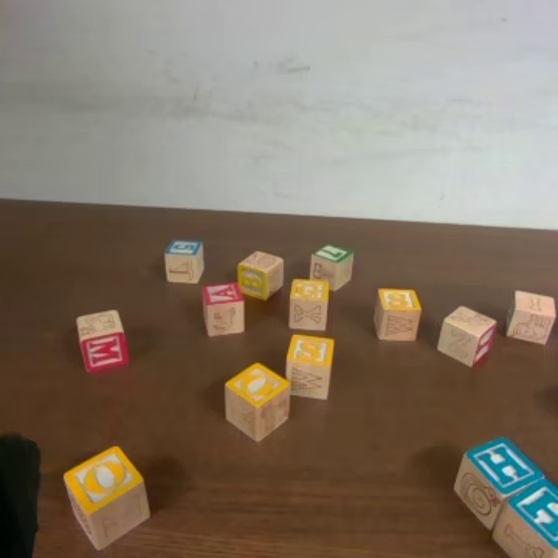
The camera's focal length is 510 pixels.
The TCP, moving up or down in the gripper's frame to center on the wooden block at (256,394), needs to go 5.0in down.
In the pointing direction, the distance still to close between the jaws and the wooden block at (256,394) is 6.9in.
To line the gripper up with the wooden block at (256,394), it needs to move 0.7in to the left.
